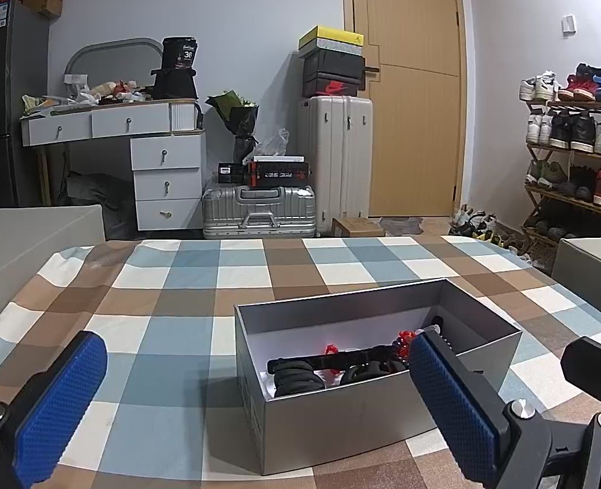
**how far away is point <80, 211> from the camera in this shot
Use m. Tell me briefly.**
The z-distance from the camera to point <80, 211> is 0.519 meters.

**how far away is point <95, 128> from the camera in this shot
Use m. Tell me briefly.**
The z-distance from the camera to point <95, 128> is 1.416 meters.

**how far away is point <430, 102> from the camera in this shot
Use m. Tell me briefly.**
The z-distance from the camera to point <430, 102> is 2.190 meters.

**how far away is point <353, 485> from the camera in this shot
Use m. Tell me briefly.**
The z-distance from the camera to point <353, 485> is 0.171 meters.

